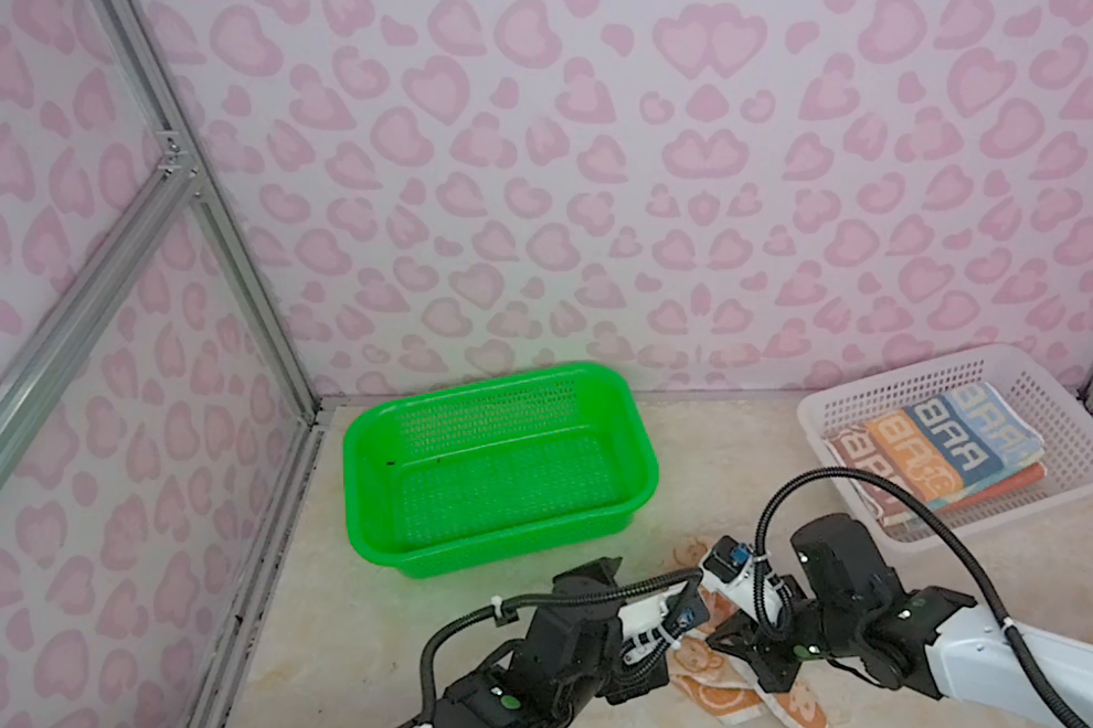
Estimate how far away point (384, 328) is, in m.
1.168
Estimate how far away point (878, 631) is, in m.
0.654
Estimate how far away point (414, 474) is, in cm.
113.9
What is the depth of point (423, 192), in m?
1.015
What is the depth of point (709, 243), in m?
1.072
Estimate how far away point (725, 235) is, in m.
1.068
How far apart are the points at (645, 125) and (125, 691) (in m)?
0.842
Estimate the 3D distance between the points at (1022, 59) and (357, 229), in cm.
80.8
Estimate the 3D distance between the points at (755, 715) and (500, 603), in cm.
36.1
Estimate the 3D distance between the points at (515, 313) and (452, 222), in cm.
15.5
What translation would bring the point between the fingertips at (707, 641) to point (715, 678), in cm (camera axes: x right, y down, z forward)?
1.4, 5.6, 6.8
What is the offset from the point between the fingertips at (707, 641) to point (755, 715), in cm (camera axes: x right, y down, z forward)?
5.5, 8.8, 3.7
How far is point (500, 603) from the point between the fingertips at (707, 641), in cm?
26.9
